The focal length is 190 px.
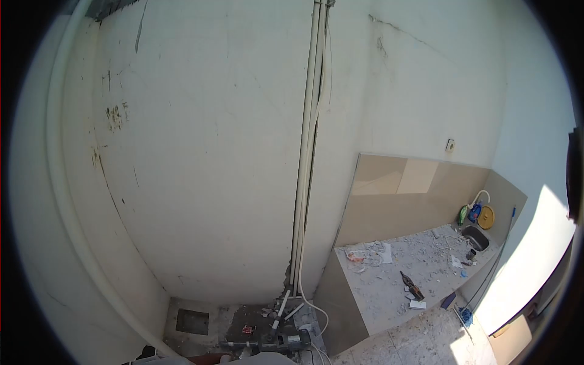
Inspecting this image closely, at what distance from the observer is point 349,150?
30.48 inches

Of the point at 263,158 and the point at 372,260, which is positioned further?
the point at 372,260

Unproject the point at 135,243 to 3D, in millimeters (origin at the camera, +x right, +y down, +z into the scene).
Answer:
(-1117, 472, 884)

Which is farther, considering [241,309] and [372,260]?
[241,309]

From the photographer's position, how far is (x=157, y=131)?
2.008 ft

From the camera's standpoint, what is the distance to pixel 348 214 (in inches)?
55.41

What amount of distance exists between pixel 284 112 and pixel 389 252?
1000 mm

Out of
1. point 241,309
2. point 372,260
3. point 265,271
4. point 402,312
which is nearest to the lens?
point 402,312

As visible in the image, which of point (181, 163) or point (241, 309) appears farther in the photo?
point (241, 309)

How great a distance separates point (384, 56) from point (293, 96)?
442 mm

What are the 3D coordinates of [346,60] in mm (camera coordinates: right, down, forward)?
(198, -447, 602)

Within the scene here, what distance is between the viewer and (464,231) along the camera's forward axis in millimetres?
1135

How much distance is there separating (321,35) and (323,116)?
335mm

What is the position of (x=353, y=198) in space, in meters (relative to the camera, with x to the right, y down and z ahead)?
(0.467, 0.184, 1.456)

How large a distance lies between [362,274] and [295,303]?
79.8cm

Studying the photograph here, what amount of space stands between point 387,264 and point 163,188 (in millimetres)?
1271

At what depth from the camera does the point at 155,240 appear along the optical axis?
0.89 meters

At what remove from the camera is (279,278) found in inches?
45.55

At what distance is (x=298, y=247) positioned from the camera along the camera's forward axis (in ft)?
3.39

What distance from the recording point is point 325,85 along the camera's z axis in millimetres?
650

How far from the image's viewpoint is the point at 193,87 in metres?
0.57

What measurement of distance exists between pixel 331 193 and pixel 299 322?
1.16 m

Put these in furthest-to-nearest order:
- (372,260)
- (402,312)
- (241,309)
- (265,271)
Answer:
(241,309), (265,271), (372,260), (402,312)
